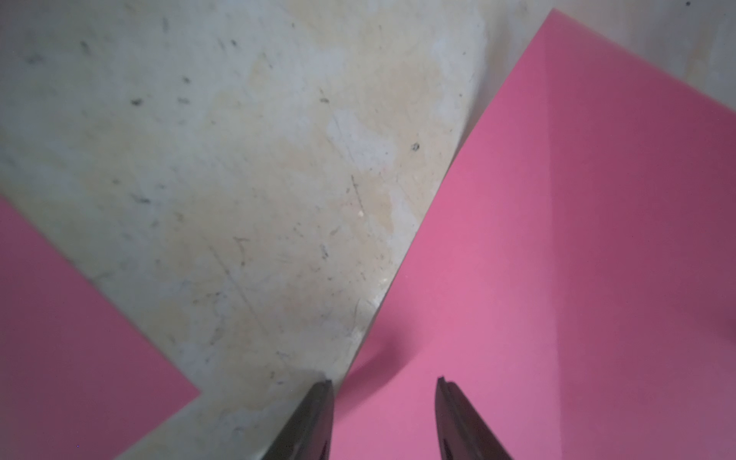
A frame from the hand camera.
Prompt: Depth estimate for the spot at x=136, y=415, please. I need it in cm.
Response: 7.1

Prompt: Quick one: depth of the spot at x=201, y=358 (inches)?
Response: 3.0

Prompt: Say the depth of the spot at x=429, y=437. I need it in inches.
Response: 4.5

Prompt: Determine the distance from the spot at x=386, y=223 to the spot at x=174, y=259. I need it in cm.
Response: 6.4

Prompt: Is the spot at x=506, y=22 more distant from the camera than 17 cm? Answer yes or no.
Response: No.

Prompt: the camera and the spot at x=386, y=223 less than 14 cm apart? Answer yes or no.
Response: Yes.

